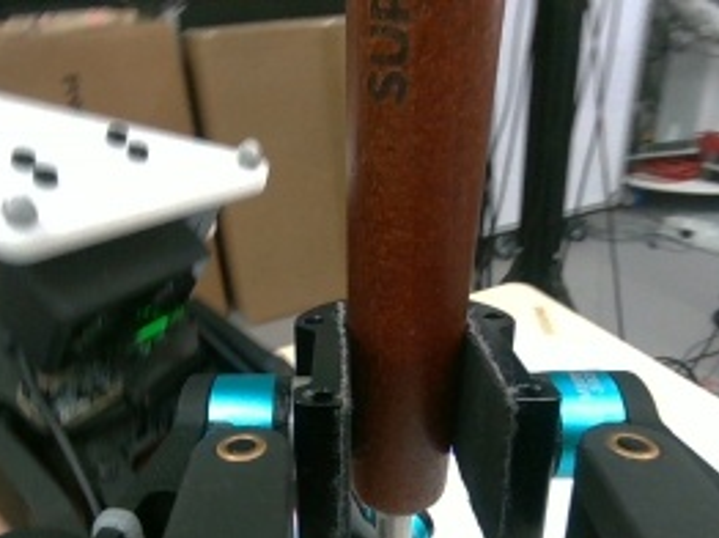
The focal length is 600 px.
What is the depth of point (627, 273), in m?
2.173
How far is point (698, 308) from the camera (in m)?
1.917
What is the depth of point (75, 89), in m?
1.590
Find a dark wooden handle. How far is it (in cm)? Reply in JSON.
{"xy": [421, 45], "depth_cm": 7.0}
